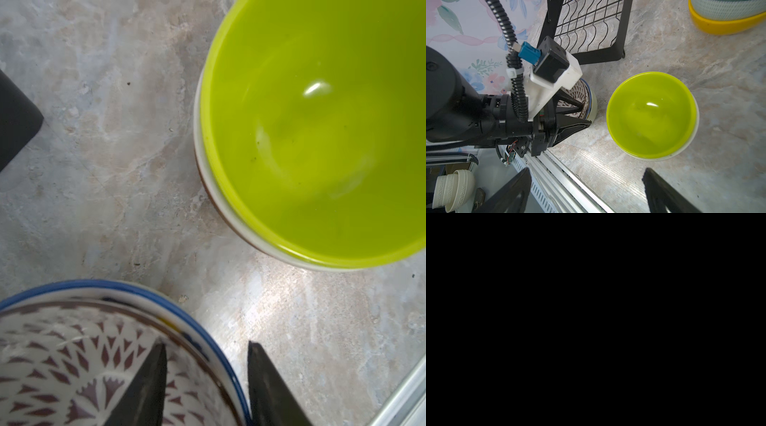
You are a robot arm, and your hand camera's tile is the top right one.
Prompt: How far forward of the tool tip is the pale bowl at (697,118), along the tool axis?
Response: 5.3cm ahead.

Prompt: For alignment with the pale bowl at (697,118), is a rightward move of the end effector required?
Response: Yes

